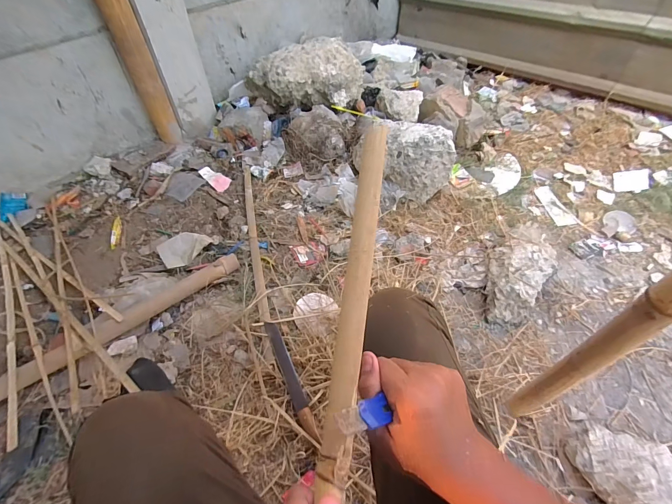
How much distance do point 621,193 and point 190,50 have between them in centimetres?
165.6

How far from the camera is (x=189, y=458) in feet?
1.028

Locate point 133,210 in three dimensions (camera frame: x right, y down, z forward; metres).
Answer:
(-0.694, -0.141, 1.142)

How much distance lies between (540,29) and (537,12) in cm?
12.1

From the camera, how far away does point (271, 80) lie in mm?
1286

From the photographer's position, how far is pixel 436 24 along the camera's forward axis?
1.830 metres

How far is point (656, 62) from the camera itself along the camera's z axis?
1320 millimetres

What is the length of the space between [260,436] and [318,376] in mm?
171

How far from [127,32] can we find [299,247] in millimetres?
859

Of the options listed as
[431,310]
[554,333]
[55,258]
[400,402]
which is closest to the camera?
[400,402]

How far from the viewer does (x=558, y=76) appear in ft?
5.230

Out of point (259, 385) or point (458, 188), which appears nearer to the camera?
point (259, 385)

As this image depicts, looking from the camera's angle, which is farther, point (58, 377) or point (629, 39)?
point (629, 39)

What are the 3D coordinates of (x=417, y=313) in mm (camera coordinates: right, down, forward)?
(99, 74, 405)

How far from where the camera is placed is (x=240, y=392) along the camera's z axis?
77.3cm

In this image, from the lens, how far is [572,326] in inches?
35.60

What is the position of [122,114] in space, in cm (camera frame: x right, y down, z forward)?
(-78.7, -50.6, 122.9)

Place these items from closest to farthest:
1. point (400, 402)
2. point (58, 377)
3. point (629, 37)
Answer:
point (400, 402) → point (58, 377) → point (629, 37)

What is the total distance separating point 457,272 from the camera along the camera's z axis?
99.4cm

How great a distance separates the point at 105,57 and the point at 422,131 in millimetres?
1068

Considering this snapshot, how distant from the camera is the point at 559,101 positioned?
1.551 m

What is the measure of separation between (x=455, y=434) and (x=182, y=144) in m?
1.421

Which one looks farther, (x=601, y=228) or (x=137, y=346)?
(x=601, y=228)
